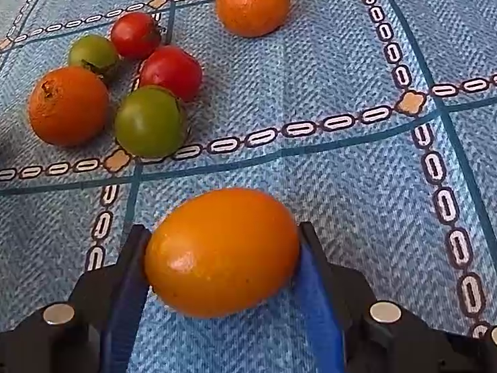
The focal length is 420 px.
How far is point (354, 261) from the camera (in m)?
0.121
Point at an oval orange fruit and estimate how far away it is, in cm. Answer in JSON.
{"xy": [70, 99], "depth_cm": 17.0}
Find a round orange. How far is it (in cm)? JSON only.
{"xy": [227, 248], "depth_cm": 9.9}
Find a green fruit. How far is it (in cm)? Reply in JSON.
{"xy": [149, 120], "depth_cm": 15.7}
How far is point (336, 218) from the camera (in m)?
0.132
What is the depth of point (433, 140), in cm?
13.9
